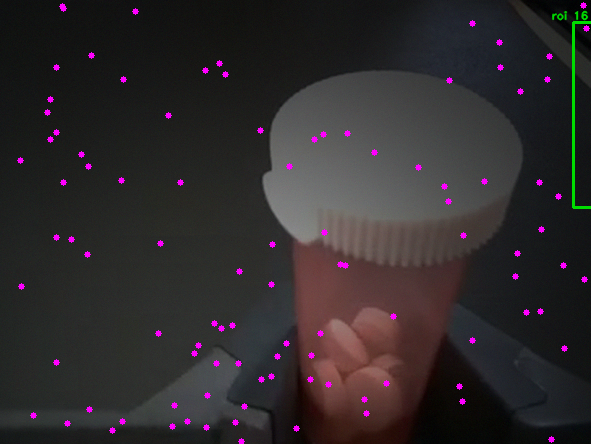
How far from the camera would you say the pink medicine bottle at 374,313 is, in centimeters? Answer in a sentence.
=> Seen from the camera, the pink medicine bottle at 374,313 lies at a depth of 6 cm.
